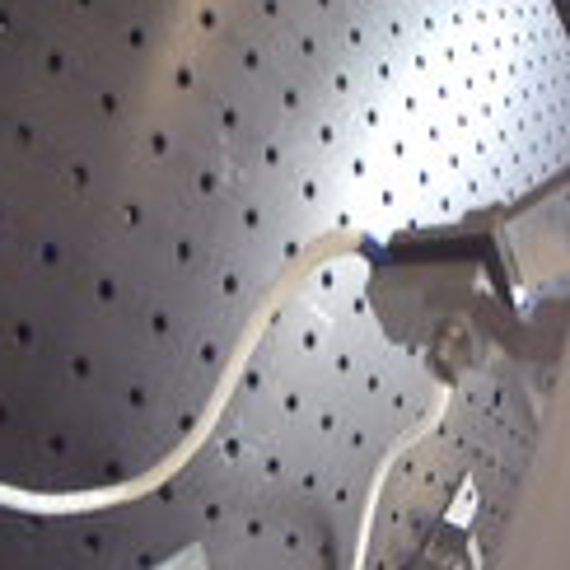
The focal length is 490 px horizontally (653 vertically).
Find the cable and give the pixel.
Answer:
(254, 329)

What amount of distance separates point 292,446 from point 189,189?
10.6 centimetres

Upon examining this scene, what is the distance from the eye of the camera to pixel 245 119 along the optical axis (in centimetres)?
21.7

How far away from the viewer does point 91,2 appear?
0.569ft

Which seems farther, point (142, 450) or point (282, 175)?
point (282, 175)

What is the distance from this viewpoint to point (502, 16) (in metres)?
0.352

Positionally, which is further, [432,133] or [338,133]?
[432,133]

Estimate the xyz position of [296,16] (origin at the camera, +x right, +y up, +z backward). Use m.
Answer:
(0.006, 0.101, -0.231)

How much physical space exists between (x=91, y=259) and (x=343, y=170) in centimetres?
13.3

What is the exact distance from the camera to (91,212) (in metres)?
0.178

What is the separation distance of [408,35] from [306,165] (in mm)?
106

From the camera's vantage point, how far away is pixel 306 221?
0.783ft

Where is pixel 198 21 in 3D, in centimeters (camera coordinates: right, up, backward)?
(-3.8, 8.7, -20.1)

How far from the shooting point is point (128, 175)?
18.7 centimetres

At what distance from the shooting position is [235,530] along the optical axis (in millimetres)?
221

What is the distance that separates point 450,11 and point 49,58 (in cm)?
25.9

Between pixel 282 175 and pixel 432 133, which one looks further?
pixel 432 133

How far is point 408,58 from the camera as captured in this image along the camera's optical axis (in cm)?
28.0
